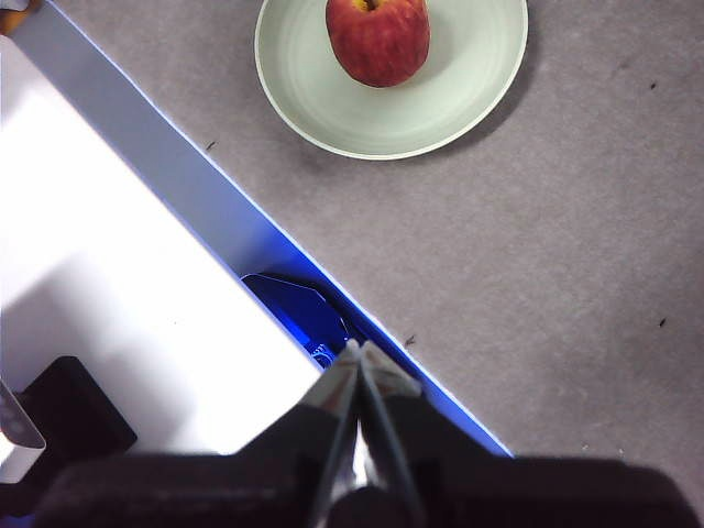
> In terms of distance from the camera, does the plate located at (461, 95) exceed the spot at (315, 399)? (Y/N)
Y
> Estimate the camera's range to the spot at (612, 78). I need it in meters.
0.358 m
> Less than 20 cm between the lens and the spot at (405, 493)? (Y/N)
Y
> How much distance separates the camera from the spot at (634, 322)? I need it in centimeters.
32.6 cm
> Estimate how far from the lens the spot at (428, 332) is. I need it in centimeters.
34.6 cm
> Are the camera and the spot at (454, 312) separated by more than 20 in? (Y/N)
N
